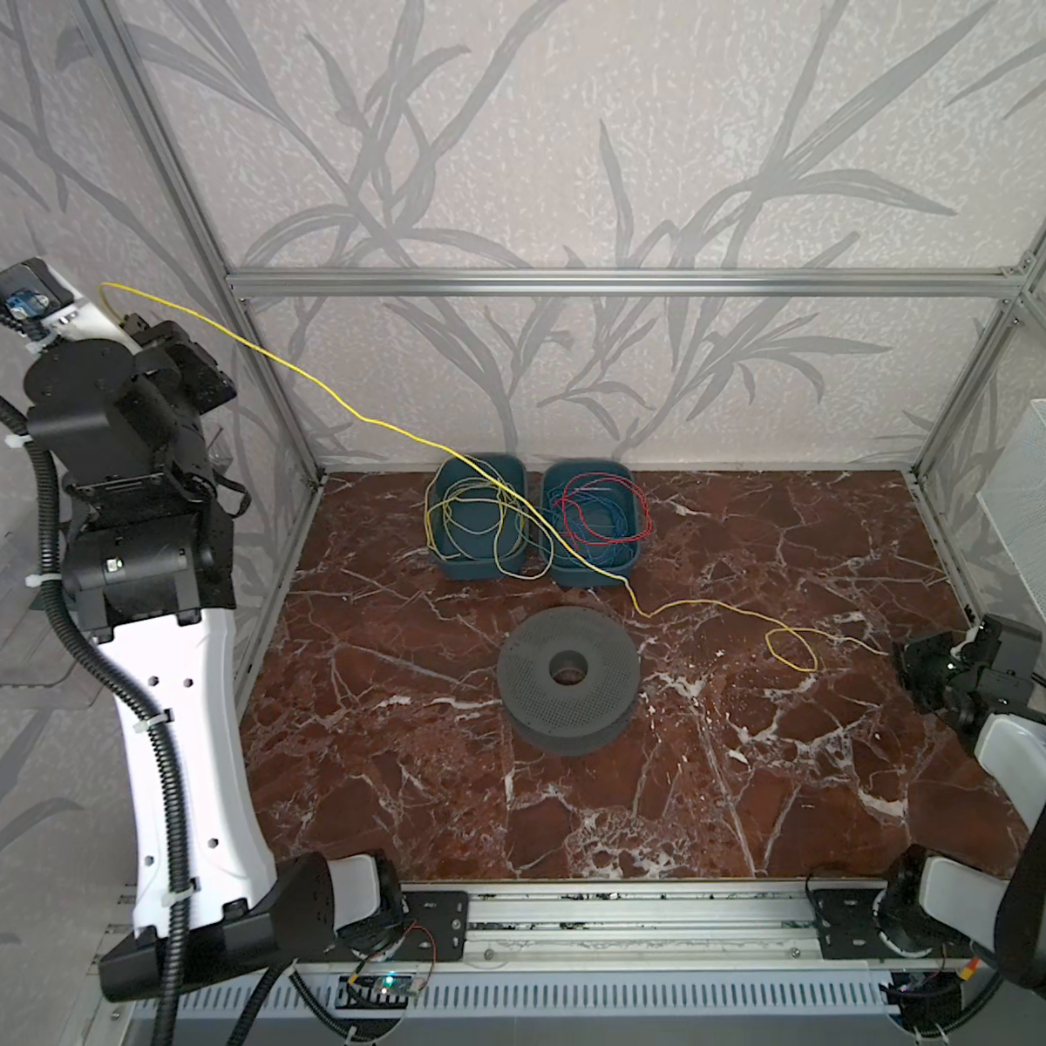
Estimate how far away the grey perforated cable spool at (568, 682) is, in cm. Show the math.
Physical size ≈ 19.1 cm
Opposite edges: (499, 682), (638, 682)
Size in the image = 638 − 499 = 139 px
Focal length ≈ 640 px
Depth = focal length × physical size ÷ size in the image = 640 × 19.1 ÷ 139 = 87.9 cm
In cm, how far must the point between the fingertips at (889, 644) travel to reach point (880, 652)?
2.2
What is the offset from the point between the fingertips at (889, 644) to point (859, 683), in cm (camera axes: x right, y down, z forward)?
-1.9, 6.9, 5.7
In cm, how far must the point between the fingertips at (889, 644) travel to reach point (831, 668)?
10.2
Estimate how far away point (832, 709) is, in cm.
93.4
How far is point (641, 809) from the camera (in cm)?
84.0
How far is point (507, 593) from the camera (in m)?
1.059
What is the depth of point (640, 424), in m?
1.212
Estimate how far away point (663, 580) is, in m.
1.079
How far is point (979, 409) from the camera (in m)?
1.123
